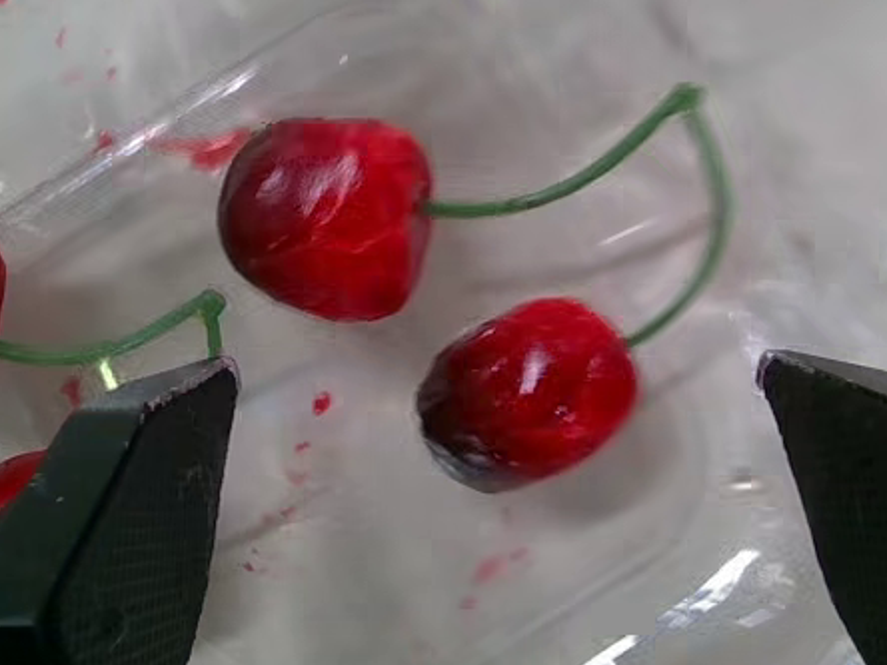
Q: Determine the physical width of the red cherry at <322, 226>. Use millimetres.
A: It measures about 29 mm.
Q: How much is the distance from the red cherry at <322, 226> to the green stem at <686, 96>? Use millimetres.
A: About 61 mm apart.
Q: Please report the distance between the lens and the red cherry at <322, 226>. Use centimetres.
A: I'd say 10.6 cm.
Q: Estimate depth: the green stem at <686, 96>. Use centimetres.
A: Depth: 12.3 cm.
